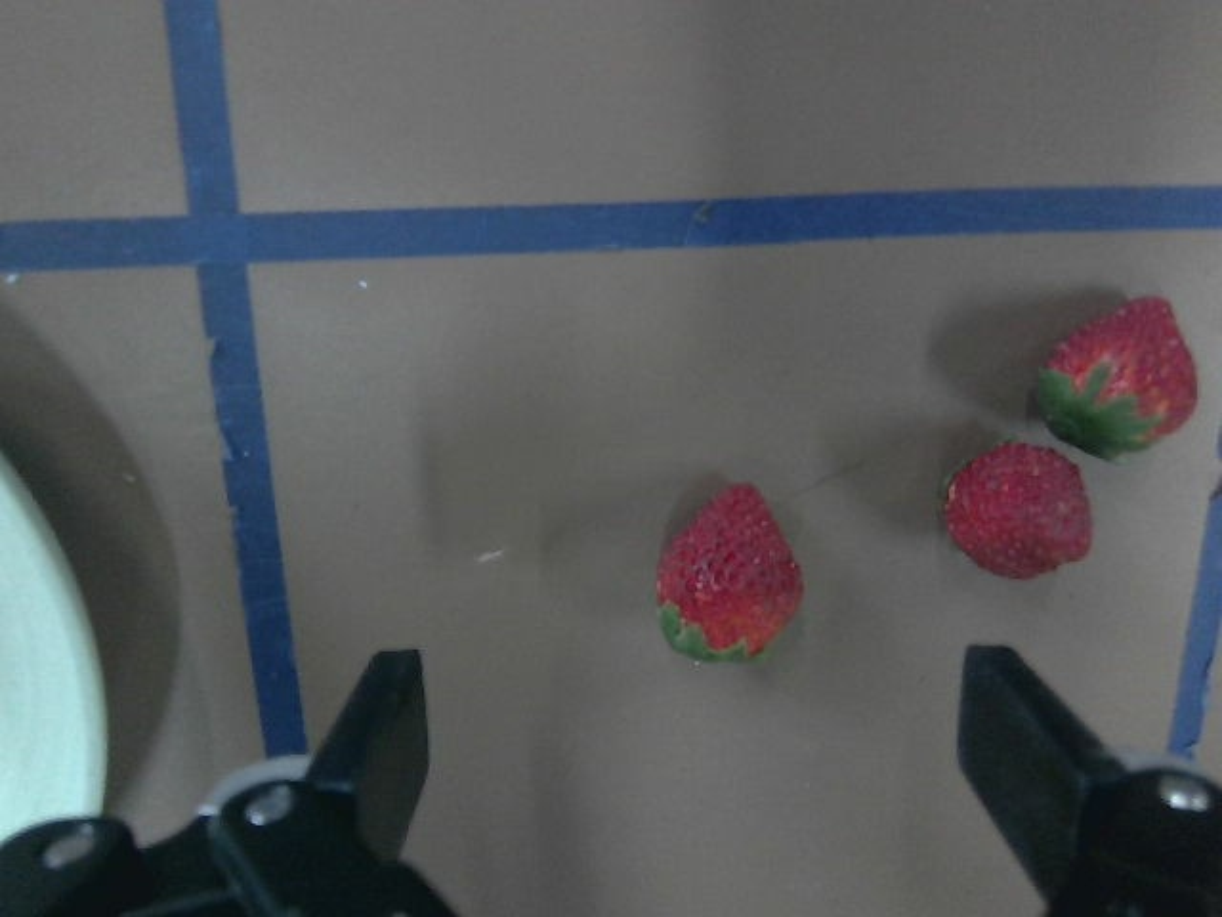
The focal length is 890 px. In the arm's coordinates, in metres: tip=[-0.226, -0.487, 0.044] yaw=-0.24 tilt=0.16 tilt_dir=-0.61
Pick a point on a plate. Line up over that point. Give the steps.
Plate: pixel (52, 705)
Going straight down, the gripper lands at: (657, 590)
Gap right in the picture ≈ -0.127 m
Gap up in the picture ≈ -0.017 m
Picture right, in the arm's axes = (cos(yaw), sin(yaw)) = (cos(-0.24), sin(-0.24)) = (0.971, -0.238)
Picture up, in the arm's axes = (-sin(yaw), cos(yaw)) = (0.238, 0.971)
Move = gap right × picture right + gap up × picture up = -0.127 × (0.971, -0.238) + (-0.017) × (0.238, 0.971) = (-0.127, 0.014) m
Goal = tip + move = (-0.226, -0.487) + (-0.127, 0.014) = (-0.353, -0.473) m
Length of the move = √((-0.127)² + 0.014²) = 0.128 m
Lined up before the move (within 0.02 m)? 0.128 ≥ 0.02, so no
